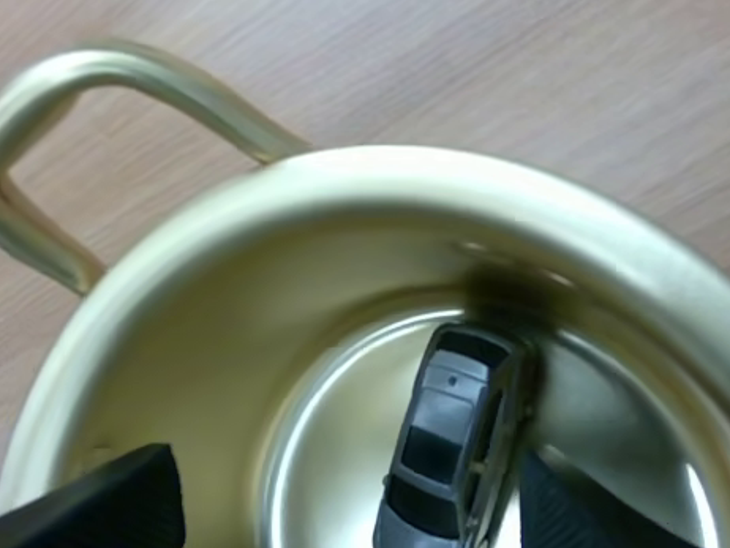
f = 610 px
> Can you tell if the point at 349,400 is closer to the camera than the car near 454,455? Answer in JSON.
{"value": false}
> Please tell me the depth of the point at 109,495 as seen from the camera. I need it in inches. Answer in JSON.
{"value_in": 3.6}
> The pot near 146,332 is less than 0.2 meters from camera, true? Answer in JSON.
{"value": true}
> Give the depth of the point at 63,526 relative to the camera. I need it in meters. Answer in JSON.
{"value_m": 0.080}
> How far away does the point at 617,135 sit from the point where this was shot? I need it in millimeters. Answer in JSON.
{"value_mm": 150}
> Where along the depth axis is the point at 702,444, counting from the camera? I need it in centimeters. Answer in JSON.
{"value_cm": 12.0}
